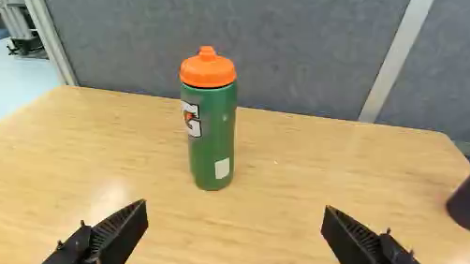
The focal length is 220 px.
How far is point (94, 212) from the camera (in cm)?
35.2
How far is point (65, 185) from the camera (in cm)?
38.7
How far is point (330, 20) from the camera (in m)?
0.471
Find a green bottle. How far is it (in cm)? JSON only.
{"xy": [208, 74], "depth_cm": 25.9}
